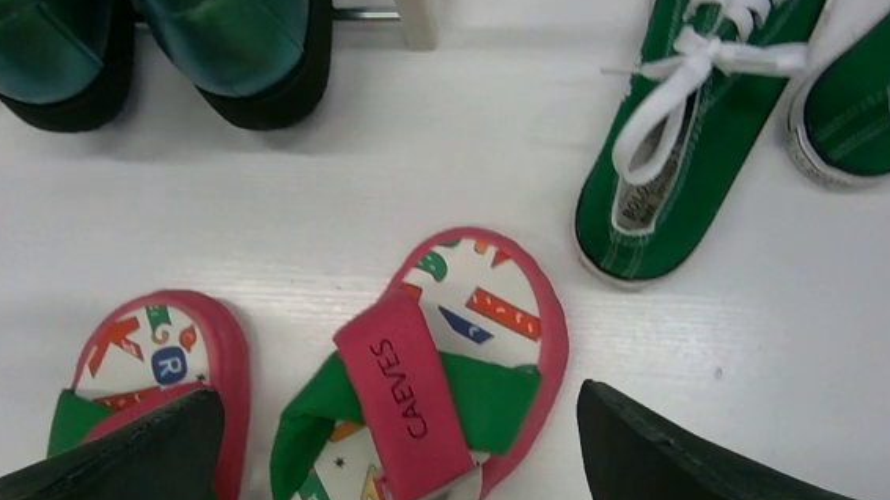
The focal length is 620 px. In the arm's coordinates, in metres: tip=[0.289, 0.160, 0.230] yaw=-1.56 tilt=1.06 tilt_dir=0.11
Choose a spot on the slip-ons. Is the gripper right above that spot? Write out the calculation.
Slip-ons: at (120, 19)
Going straight down, the gripper lands at: (460, 414)
Gap right in the image ≈ -0.192 m
Gap up in the image ≈ 0.227 m
Image right, in the arm's axes = (cos(yaw), sin(yaw)) = (cos(-1.56), sin(-1.56)) = (0.011, -1.000)
Image up, in the arm's axes = (-sin(yaw), cos(yaw)) = (1.000, 0.011)
Move = gap right · image right + gap up · image up = -0.192 · (0.011, -1.000) + 0.227 · (1.000, 0.011) = (0.225, 0.194) m
Goal = tip + move = (0.289, 0.160) + (0.225, 0.194) = (0.514, 0.354) m
Distance to move = √(0.225² + 0.194²) = 0.297 m
Lined up (within 0.02 m)? 0.297 ≥ 0.02, so no
